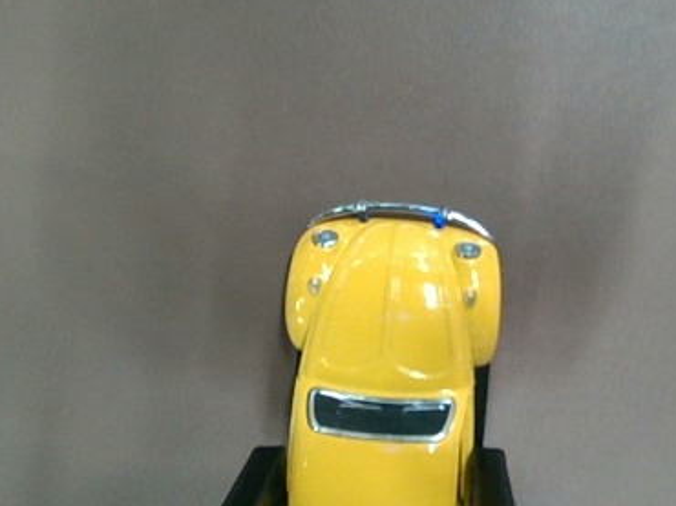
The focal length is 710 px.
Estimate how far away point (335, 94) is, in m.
0.167
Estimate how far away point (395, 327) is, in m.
0.141
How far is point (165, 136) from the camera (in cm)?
16.8
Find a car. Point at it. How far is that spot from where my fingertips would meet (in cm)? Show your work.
Where the fingertips would meet: at (381, 488), depth ≈ 16.4 cm
Car: at (384, 430), depth ≈ 13.8 cm
Ahead = object depth - fingertip depth = 13.8 - 16.4 = -2.6 cm
Right of the fingertips ≈ 0.2 cm
Down from the fingertips ≈ -2.1 cm
Total distance = sqrt(ahead^2 + right^2 + down^2) = sqrt((-2.6)^2 + 0.2^2 + (-2.1)^2) = 3.3 cm
